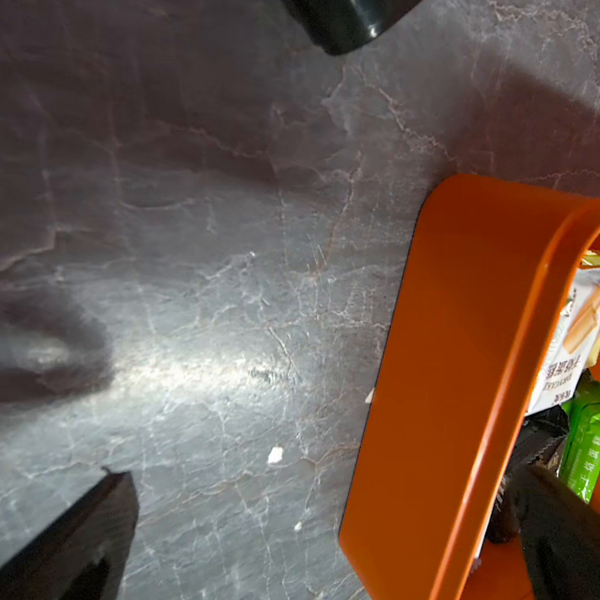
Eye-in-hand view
Along the gripper's axis, how far is the white packet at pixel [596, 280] ahead of the jaws?
Answer: 0.095 metres
In the image from the wrist camera, what shift lines the gripper up on the white packet?
Answer: Right 0.121 metres; up 0.001 metres
